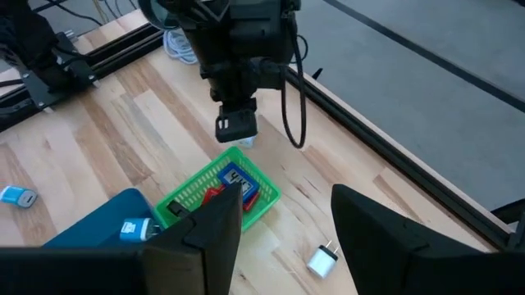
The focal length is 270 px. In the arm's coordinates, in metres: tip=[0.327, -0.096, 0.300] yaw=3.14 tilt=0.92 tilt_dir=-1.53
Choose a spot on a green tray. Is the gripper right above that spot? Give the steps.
Green tray: pixel (197, 188)
Spot straight below the gripper: (284, 280)
Error right in the image ≈ -0.130 m
Error up in the image ≈ 0.127 m
Image right, in the arm's axes = (cos(yaw), sin(yaw)) = (cos(3.14), sin(3.14)) = (-1.000, 0.002)
Image up, in the arm's axes = (-sin(yaw), cos(yaw)) = (-0.002, -1.000)
Move = error right × image right + error up × image up = -0.130 × (-1.000, 0.002) + 0.127 × (-0.002, -1.000) = (0.130, -0.127) m
Goal = tip + move = (0.327, -0.096) + (0.130, -0.127) = (0.457, -0.223) m
Length of the move = √(0.130² + (-0.127)²) = 0.182 m
Lined up (within 0.02 m)? 0.182 ≥ 0.02, so no
